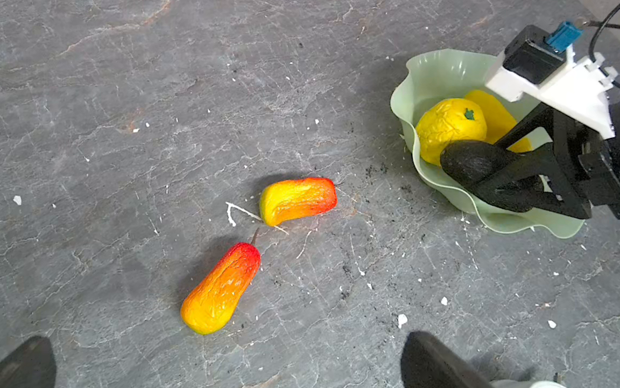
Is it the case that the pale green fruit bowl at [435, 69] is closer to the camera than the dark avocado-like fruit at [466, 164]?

nope

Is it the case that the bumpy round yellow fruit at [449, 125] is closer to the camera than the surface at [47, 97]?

nope

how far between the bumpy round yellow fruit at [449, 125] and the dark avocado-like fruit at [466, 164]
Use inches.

1.8 in

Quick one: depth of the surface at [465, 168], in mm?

415 mm

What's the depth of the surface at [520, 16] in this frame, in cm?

69.8 cm

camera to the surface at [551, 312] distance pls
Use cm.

44.2 cm

